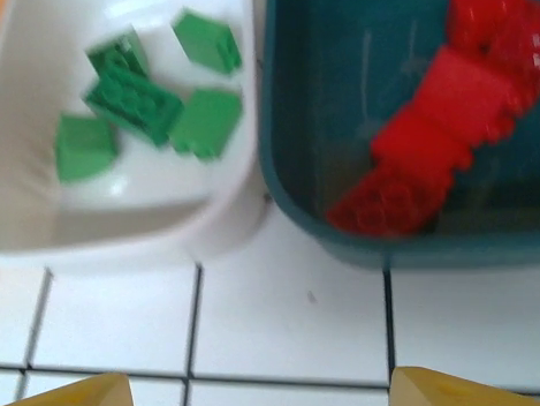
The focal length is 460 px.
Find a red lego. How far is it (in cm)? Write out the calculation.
Location: (413, 144)
Edges: (384, 126), (451, 173)
Size in the image = √((451 − 384)² + (173 − 126)²) = 82 px
Actual size ≈ 4.1 cm
Depth = focal length × actual size / size in the image = 460 × 4.1 / 82 = 23.0 cm
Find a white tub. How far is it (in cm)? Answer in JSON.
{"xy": [162, 208], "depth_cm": 27.3}
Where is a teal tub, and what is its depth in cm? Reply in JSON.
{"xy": [357, 12], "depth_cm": 29.0}
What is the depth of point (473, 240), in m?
0.156
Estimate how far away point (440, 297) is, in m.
0.214
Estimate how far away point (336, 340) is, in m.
0.219
